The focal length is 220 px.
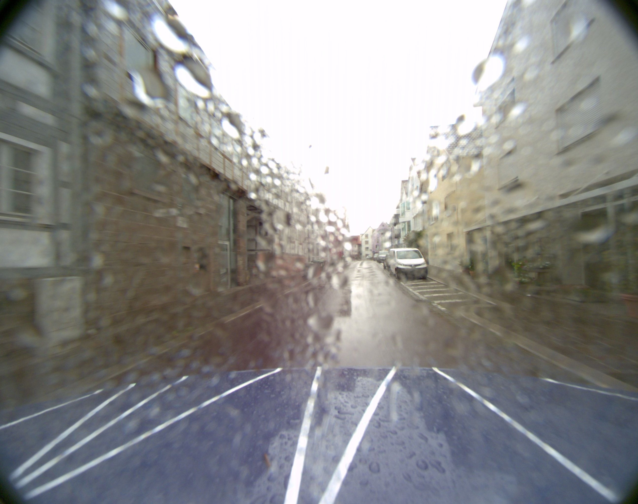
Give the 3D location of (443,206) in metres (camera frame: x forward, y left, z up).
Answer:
(17.46, -9.64, 3.73)

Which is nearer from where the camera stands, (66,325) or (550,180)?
(66,325)

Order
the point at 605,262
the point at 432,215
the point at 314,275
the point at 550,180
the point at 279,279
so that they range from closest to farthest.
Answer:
1. the point at 605,262
2. the point at 550,180
3. the point at 279,279
4. the point at 314,275
5. the point at 432,215

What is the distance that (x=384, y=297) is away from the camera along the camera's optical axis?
8755 millimetres

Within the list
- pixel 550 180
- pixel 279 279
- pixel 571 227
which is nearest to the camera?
pixel 571 227

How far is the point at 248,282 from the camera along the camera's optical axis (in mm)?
11382

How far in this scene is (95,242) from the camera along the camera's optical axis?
4.60 metres

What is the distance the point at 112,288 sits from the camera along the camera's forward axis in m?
4.90

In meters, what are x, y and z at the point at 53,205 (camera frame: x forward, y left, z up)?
(3.85, 4.58, 0.85)

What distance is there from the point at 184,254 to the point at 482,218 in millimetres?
16154

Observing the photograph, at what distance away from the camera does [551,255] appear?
6.90 m

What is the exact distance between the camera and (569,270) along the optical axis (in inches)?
260

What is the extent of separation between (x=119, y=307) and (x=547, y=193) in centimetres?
1239

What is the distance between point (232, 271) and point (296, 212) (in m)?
9.24

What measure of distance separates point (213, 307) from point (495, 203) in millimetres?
12731

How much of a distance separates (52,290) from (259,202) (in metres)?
9.44

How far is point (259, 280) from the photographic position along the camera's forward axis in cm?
1377

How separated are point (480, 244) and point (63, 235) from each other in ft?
51.9

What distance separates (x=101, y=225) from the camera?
473cm

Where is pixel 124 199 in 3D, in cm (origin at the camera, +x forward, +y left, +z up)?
(522, 457, 127)

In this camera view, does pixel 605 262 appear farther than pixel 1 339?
Yes

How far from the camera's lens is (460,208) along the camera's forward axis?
14.5m

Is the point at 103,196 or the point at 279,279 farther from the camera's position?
the point at 279,279
